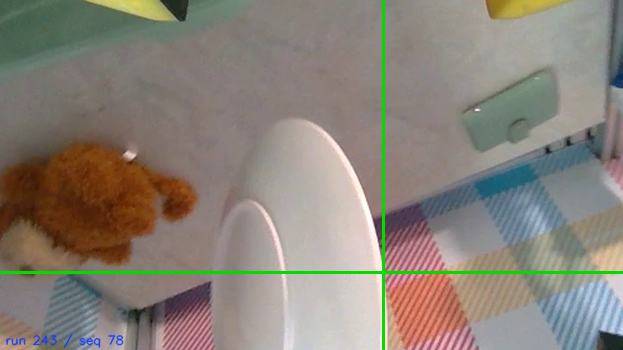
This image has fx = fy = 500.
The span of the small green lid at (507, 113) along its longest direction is 11.5 cm.
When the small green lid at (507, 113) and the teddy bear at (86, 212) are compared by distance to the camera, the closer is the teddy bear.
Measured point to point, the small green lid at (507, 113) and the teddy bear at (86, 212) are 46.0 cm apart.
